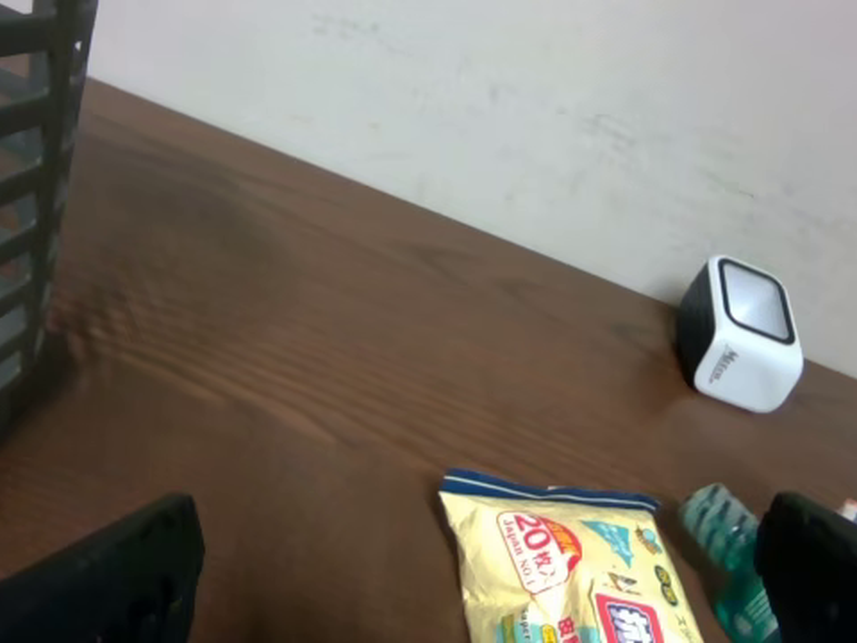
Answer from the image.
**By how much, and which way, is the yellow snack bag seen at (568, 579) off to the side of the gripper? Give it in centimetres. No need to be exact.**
right 4

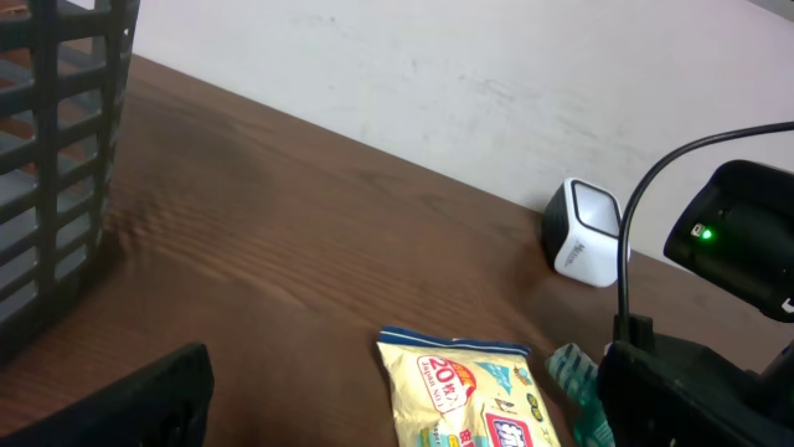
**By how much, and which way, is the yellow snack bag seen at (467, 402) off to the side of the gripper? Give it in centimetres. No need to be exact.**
right 4

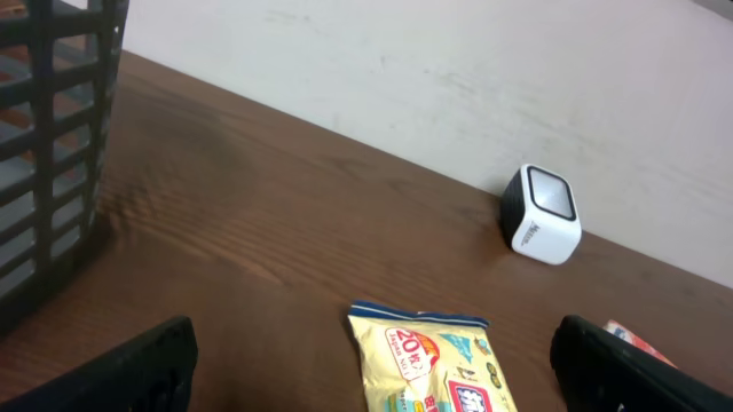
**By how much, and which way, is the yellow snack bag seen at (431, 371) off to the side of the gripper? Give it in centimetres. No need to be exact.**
right 4

